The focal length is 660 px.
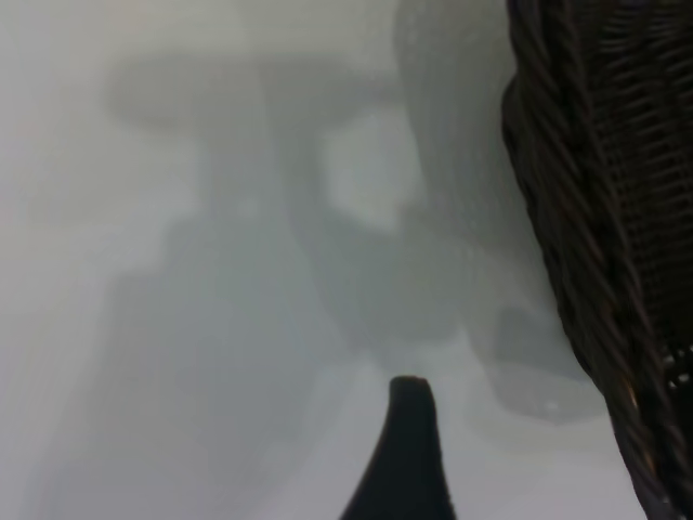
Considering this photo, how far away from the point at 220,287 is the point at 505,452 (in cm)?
14.1

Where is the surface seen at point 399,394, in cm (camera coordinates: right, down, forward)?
(0.8, 2.2, 11.7)

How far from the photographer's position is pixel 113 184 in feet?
0.84

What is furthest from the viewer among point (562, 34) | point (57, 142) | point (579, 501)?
point (579, 501)

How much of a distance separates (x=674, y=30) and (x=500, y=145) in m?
0.08

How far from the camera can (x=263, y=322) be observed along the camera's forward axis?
269 millimetres

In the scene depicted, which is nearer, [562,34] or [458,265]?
[562,34]

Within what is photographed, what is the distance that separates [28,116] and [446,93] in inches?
6.27

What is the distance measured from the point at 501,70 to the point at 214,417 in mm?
182

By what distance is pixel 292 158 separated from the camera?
263 millimetres

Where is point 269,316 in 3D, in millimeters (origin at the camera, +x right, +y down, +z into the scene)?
(-34, 20, 269)

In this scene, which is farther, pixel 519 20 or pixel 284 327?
pixel 284 327

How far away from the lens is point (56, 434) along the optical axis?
263 mm

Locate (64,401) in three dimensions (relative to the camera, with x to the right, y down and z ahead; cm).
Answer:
(-11.3, 5.2, 26.2)

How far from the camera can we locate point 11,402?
0.851 ft

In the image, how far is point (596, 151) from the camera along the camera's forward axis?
7.07 inches

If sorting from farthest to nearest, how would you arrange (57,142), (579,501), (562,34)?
1. (579,501)
2. (57,142)
3. (562,34)

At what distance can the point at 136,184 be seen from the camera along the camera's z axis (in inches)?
10.08

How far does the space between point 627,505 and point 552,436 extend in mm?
49

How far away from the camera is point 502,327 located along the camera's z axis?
28.2 cm

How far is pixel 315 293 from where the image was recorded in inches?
10.64

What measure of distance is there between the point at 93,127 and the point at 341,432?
0.16 metres

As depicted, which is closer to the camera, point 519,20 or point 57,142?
point 519,20
